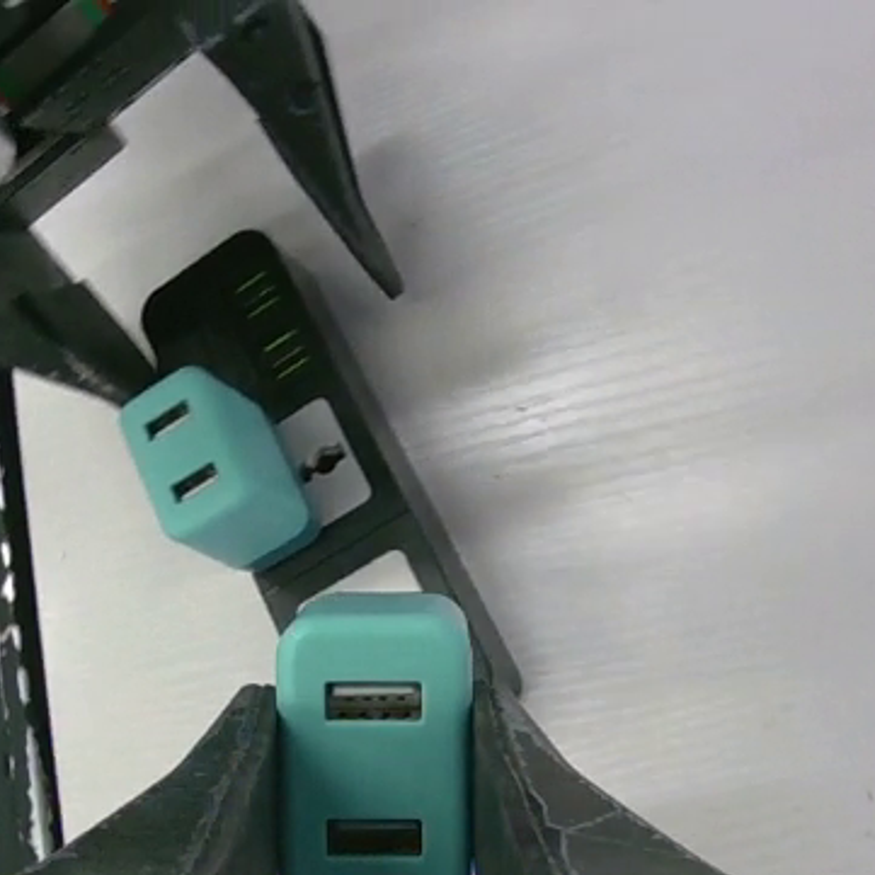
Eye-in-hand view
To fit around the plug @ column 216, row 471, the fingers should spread 3 cm.
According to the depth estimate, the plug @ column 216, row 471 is 24 cm from the camera.
